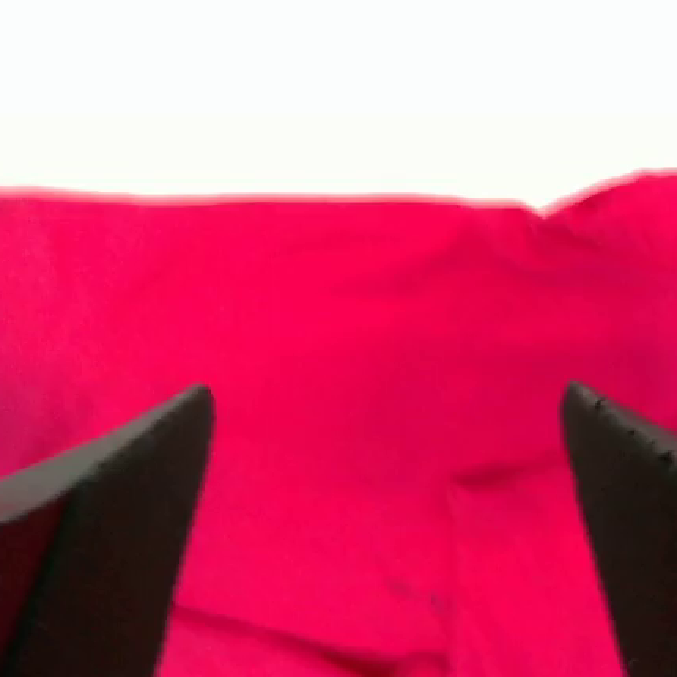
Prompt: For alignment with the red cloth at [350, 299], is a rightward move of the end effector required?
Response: nope

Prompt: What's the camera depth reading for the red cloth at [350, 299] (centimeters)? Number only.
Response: 28.8

